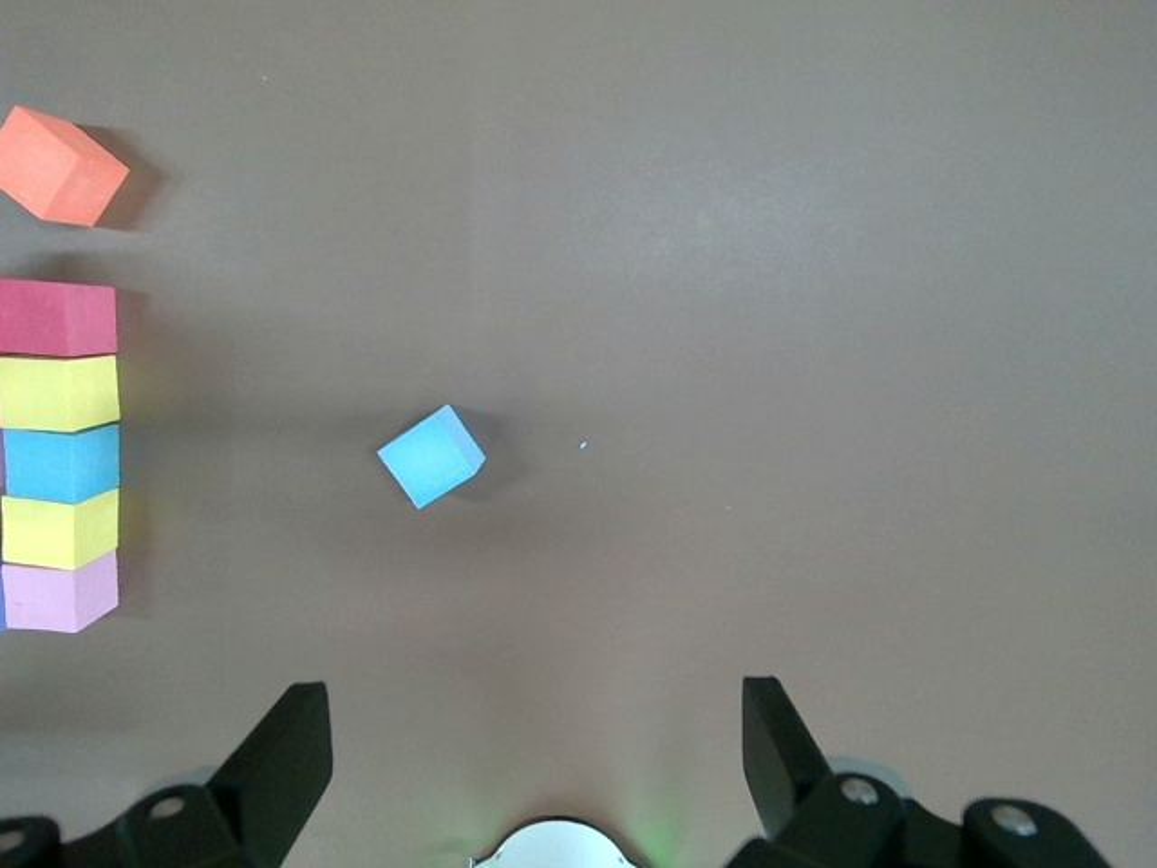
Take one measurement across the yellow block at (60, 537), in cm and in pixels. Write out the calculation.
True size: about 5.9 cm
Edges: (60, 503), (60, 568)
Apparent size = 568 - 503 = 65 px
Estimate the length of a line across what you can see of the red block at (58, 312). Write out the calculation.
True size: about 5.9 cm
Edges: (56, 354), (60, 282)
Apparent size = sqrt((60 - 56)^2 + (354 - 282)^2) = 72 px
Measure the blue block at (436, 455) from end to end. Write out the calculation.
True size: about 7.2 cm
Edges: (398, 481), (469, 434)
Apparent size = sqrt((469 - 398)^2 + (481 - 434)^2) = 85 px
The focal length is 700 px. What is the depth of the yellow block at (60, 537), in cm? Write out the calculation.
Depth = focal length * true size / apparent size = 700 * 5.9 / 65 = 63.5 cm
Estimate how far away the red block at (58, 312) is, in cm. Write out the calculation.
Depth = focal length * true size / apparent size = 700 * 5.9 / 72 = 57.4 cm
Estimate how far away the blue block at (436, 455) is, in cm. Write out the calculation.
Depth = focal length * true size / apparent size = 700 * 7.2 / 85 = 59.3 cm
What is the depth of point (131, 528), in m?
0.663
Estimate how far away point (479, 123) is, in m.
0.587
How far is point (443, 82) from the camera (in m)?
0.581
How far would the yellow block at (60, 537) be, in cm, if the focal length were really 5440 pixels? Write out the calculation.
Depth = focal length * true size / apparent size = 5440 * 5.9 / 65 = 493.8 cm
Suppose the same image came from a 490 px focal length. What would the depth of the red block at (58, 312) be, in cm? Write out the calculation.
Depth = focal length * true size / apparent size = 490 * 5.9 / 72 = 40.2 cm
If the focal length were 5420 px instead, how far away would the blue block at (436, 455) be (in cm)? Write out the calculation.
Depth = focal length * true size / apparent size = 5420 * 7.2 / 85 = 459.1 cm
